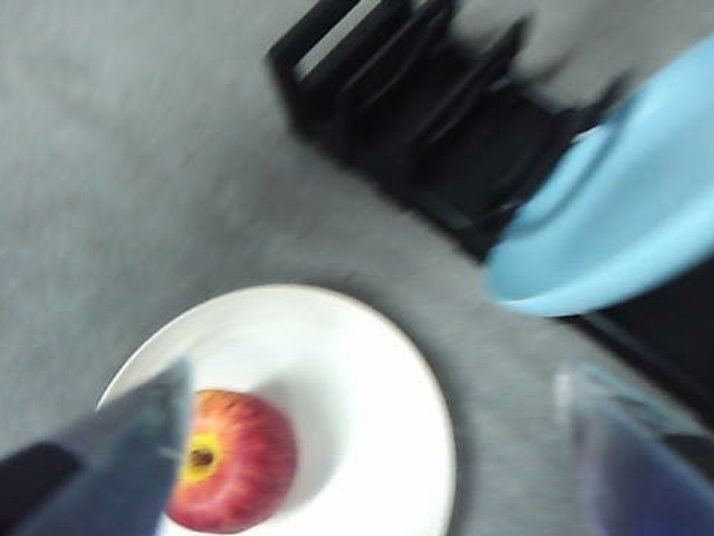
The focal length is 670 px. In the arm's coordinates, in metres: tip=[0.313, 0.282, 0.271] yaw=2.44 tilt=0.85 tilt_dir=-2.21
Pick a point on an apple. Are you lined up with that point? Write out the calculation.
Apple: pixel (235, 461)
Where the gripper would land if it went straight down: (404, 515)
Error right in the picture ≈ -0.078 m
Error up in the picture ≈ 0.018 m
Picture right, in the arm's axes = (cos(yaw), sin(yaw)) = (cos(2.44), sin(2.44)) = (-0.764, 0.645)
Picture up, in the arm's axes = (-sin(yaw), cos(yaw)) = (-0.645, -0.764)
Move = error right × picture right + error up × picture up = -0.078 × (-0.764, 0.645) + 0.018 × (-0.645, -0.764) = (0.048, -0.064) m
Goal = tip + move = (0.313, 0.282) + (0.048, -0.064) = (0.361, 0.218) m
Distance to move = √(0.048² + (-0.064)²) = 0.080 m
Lined up (within 0.02 m)? 0.080 ≥ 0.02, so no
